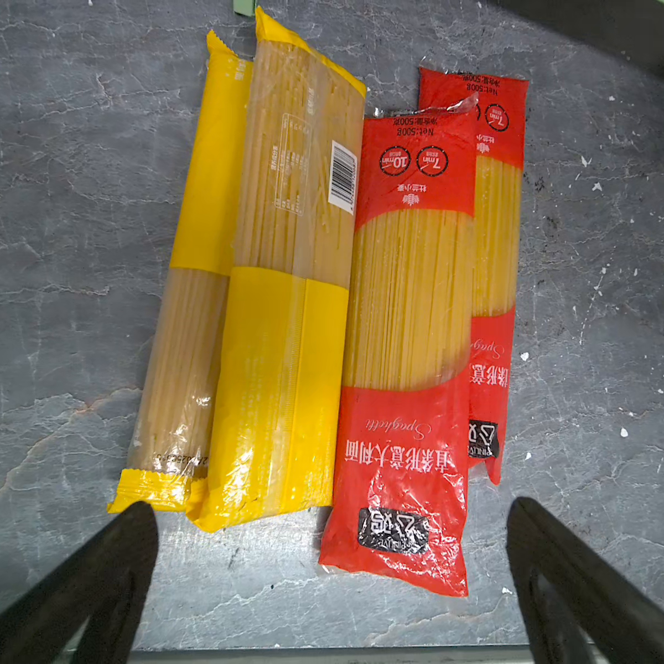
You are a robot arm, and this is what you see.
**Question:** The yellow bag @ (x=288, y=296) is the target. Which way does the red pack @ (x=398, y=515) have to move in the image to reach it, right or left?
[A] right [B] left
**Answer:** B

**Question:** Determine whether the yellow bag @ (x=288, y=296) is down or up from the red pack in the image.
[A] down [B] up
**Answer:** B

